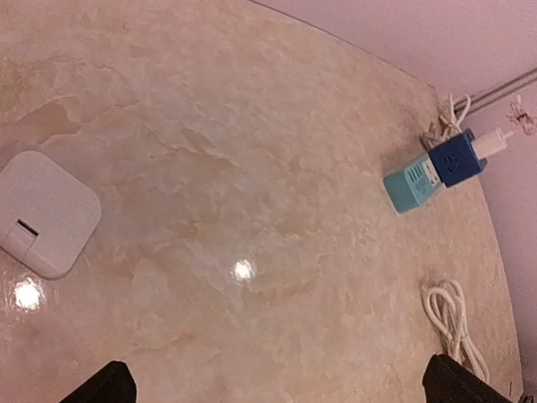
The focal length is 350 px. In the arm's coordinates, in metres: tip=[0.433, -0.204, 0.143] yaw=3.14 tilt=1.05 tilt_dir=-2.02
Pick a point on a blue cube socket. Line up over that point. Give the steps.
Blue cube socket: at (410, 186)
Going straight down, the gripper lands at: (148, 367)
Error right in the picture ≈ 0.269 m
Error up in the picture ≈ 0.189 m
Picture right, in the arm's axes = (cos(yaw), sin(yaw)) = (cos(3.14), sin(3.14)) = (-1.000, 0.002)
Picture up, in the arm's axes = (-sin(yaw), cos(yaw)) = (-0.002, -1.000)
Move = error right · picture right + error up · picture up = 0.269 · (-1.000, 0.002) + 0.189 · (-0.002, -1.000) = (-0.269, -0.188) m
New position = tip + move = (0.433, -0.204) + (-0.269, -0.188) = (0.164, -0.392) m
Distance to move = √((-0.269)² + (-0.188)²) = 0.328 m
Lined up to begin with (within 0.02 m)? 0.328 ≥ 0.02, so no
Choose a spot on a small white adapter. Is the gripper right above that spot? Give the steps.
Small white adapter: at (38, 211)
Going straight down, the gripper lands at: (148, 367)
Error right in the picture ≈ -0.079 m
Error up in the picture ≈ 0.075 m
Picture right, in the arm's axes = (cos(yaw), sin(yaw)) = (cos(3.14), sin(3.14)) = (-1.000, 0.002)
Picture up, in the arm's axes = (-sin(yaw), cos(yaw)) = (-0.002, -1.000)
Move = error right · picture right + error up · picture up = -0.079 · (-1.000, 0.002) + 0.075 · (-0.002, -1.000) = (0.079, -0.075) m
New position = tip + move = (0.433, -0.204) + (0.079, -0.075) = (0.512, -0.279) m
Distance to move = √(0.079² + (-0.075)²) = 0.109 m
Lined up (within 0.02 m)? 0.109 ≥ 0.02, so no
